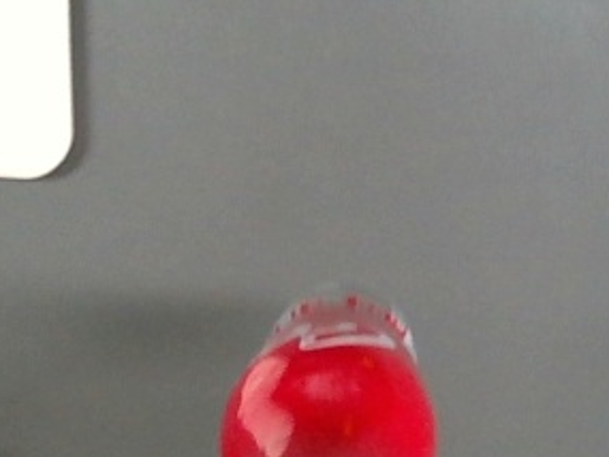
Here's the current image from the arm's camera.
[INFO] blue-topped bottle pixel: Not in the image.
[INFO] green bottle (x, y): Can't see any green bottle.
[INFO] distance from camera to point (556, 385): 0.596 meters.
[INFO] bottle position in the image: (325, 426)
